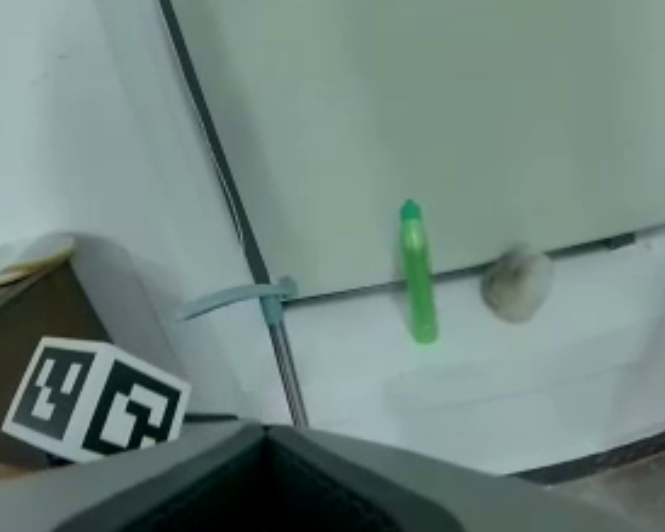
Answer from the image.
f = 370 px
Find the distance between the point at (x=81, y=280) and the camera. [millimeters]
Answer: 527 millimeters
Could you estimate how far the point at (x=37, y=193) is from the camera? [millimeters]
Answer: 456 millimeters
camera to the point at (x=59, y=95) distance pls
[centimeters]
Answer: 39.1 centimeters
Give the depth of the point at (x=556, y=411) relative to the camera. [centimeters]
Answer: 64.9 centimeters
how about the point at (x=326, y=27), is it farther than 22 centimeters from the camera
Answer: yes
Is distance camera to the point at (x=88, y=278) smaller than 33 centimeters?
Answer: no
